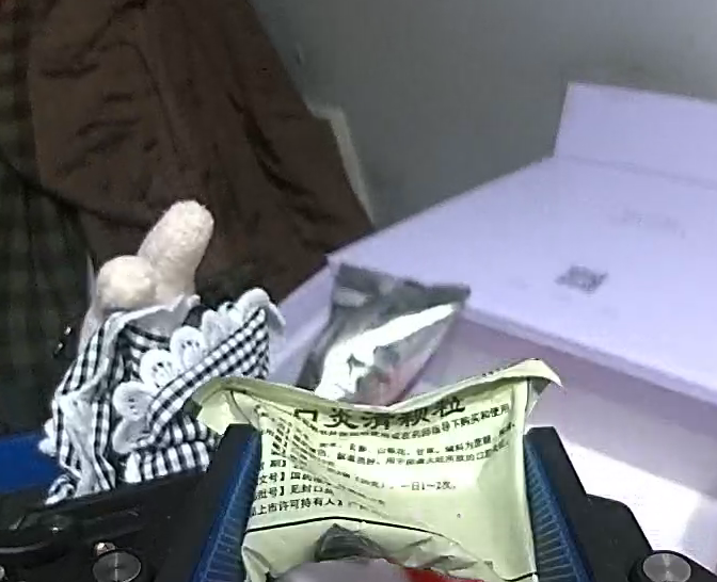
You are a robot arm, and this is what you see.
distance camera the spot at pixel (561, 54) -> 53.5 centimeters.
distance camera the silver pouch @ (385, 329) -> 26.0 centimeters.
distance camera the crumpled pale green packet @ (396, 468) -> 12.3 centimeters.
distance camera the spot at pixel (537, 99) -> 58.8 centimeters.
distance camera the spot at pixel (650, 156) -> 40.5 centimeters.
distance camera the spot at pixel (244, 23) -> 77.4 centimeters.
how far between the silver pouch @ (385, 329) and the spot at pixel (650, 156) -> 25.7 centimeters.
